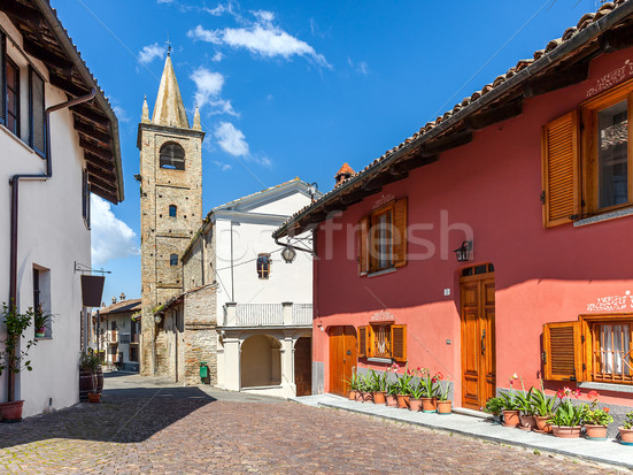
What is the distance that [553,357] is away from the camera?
23.2ft

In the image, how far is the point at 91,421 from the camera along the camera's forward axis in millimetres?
8708

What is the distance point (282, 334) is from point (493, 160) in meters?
19.0

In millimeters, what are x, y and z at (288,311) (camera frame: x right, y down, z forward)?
(-1301, 3467, 26275)

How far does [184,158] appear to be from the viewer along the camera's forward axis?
1419 inches

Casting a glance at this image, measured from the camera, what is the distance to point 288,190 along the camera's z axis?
2868 cm

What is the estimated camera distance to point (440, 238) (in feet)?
32.2

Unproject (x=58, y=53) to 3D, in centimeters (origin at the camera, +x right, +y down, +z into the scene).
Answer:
(-424, -301, 912)

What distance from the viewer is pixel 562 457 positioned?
5755mm

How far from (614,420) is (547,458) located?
1.07 meters

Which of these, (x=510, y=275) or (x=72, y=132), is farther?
(x=72, y=132)

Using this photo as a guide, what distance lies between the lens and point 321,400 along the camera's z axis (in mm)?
12415

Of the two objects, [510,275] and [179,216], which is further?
[179,216]

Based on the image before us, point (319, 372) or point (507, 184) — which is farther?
point (319, 372)

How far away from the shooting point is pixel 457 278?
9.52 meters

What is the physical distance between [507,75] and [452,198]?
2.83m

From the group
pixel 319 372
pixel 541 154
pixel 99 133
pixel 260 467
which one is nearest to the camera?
pixel 260 467

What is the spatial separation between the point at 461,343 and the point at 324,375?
6414 mm

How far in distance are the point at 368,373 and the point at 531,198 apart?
6018mm

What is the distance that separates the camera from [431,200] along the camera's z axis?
1010 centimetres

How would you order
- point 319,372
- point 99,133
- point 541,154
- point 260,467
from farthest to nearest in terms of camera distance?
point 319,372 > point 99,133 > point 541,154 > point 260,467

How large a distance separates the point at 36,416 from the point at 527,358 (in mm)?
7378

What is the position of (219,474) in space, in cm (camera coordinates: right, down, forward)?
(-90, 221, 519)
